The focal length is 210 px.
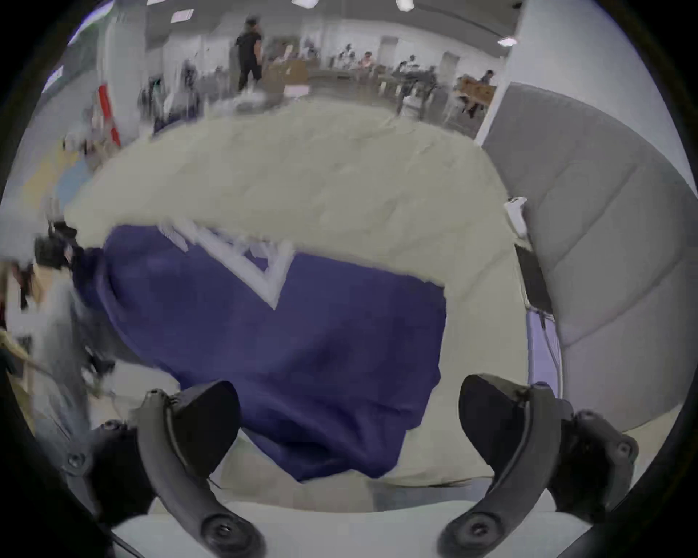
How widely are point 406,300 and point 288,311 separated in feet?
0.440

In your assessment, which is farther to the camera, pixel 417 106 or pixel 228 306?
pixel 417 106

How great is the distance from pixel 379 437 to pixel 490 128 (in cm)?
105.2

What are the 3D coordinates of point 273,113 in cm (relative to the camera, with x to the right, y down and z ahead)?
(-30.9, -67.9, 62.7)

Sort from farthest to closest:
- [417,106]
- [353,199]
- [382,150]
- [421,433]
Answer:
1. [417,106]
2. [382,150]
3. [353,199]
4. [421,433]

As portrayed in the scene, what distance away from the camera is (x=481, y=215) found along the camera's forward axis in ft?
1.185

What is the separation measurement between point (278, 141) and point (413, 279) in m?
0.488

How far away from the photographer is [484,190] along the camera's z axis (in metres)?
0.434

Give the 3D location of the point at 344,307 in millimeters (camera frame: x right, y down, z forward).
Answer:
(-5, 30, 222)

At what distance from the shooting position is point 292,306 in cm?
21.8

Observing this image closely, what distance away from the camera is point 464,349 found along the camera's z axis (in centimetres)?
20.9

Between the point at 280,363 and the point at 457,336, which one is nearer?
the point at 280,363

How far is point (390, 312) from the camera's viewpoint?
224 millimetres

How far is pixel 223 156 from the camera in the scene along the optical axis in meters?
0.398

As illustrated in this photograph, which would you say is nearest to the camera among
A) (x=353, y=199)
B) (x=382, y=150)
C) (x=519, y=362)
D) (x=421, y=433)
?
(x=421, y=433)

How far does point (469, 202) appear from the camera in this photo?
38.2 centimetres

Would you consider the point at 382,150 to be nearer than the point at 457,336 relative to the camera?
No

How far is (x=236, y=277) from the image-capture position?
0.232 metres

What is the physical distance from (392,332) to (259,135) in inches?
24.74

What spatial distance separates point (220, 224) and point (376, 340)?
0.930 feet

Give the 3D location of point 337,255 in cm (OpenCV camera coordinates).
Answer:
(-1.5, -3.2, 26.6)

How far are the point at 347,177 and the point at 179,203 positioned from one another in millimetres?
341

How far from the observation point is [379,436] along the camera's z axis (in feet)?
0.501
